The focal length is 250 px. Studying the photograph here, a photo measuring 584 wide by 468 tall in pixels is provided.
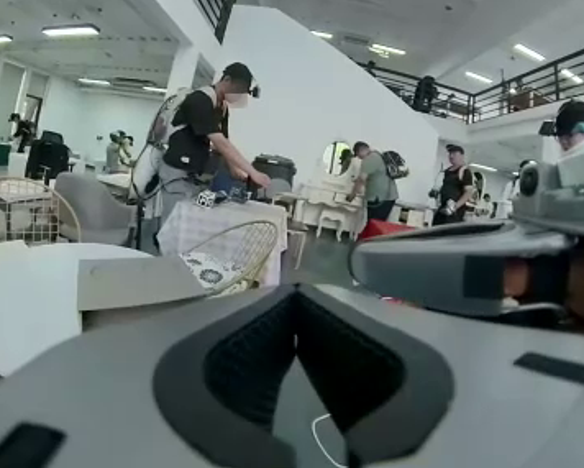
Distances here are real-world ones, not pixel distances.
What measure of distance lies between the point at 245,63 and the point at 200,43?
2.892ft

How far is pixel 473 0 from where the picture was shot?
3.388m

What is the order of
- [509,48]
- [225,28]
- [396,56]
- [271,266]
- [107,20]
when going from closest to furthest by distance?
[271,266], [107,20], [225,28], [509,48], [396,56]

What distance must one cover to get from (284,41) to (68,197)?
3863mm

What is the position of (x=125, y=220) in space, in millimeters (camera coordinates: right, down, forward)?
(-856, -30, 1160)

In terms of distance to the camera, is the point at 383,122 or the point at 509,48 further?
the point at 509,48

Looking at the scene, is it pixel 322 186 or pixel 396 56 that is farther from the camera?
pixel 396 56

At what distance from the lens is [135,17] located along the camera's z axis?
7.047 feet

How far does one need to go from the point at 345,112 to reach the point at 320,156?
825mm

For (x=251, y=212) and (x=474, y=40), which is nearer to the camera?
(x=251, y=212)

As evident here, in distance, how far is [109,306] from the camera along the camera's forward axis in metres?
0.376

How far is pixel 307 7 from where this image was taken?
505.8cm

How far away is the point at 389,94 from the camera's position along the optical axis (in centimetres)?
340.4

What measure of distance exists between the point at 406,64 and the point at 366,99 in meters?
5.482

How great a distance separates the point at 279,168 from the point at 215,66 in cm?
217.5

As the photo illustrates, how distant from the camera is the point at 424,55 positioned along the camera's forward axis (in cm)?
595.6

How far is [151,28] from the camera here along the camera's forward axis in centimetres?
249.3

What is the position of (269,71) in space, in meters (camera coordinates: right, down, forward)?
(-0.371, -2.557, 3.357)

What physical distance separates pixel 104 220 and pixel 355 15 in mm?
7657

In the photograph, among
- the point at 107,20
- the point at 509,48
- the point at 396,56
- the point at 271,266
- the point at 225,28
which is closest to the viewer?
the point at 271,266

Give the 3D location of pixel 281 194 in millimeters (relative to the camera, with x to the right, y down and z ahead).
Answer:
(-115, -413, 2614)

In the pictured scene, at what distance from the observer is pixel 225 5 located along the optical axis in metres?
3.070

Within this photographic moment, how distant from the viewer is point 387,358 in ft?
0.225
